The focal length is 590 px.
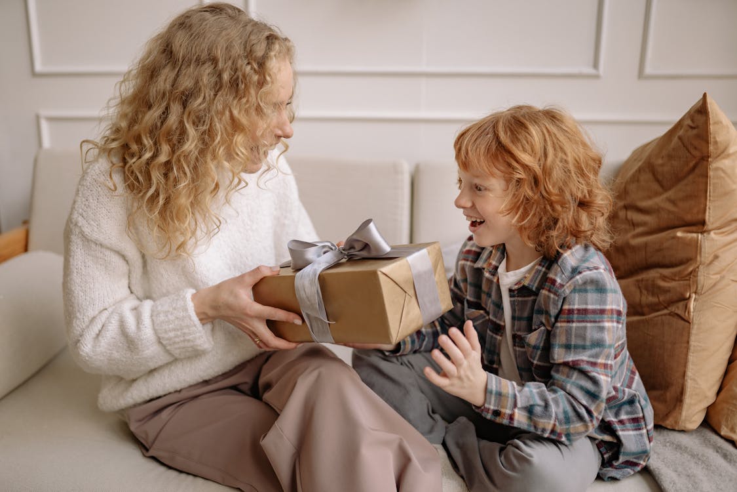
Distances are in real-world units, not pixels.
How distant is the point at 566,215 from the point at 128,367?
87 centimetres

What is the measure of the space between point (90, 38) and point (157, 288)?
121 cm

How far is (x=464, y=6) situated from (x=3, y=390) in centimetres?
160

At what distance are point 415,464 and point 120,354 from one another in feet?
1.90

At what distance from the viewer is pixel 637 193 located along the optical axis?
4.21 feet

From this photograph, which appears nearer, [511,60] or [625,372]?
[625,372]

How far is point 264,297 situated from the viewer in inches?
41.1

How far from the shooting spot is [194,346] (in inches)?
43.4

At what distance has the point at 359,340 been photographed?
0.95 metres

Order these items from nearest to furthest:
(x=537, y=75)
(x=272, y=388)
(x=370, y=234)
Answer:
(x=370, y=234) < (x=272, y=388) < (x=537, y=75)

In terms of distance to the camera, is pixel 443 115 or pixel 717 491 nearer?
pixel 717 491

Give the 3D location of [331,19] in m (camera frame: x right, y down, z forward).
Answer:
(-0.12, -0.71, 1.84)

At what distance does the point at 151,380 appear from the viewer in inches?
45.3

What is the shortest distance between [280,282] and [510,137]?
0.48m

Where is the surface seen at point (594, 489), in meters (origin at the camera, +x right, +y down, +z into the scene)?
(0.41, 0.44, 1.06)

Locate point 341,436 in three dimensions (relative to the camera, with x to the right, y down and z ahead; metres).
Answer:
(-0.04, 0.30, 0.93)

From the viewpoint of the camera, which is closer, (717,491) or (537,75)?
(717,491)

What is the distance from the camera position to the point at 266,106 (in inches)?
42.8

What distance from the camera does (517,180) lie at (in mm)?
1066

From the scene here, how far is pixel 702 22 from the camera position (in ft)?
5.73

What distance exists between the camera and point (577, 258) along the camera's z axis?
1078 mm

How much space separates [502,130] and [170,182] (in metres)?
0.61

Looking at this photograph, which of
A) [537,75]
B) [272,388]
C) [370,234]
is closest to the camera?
[370,234]
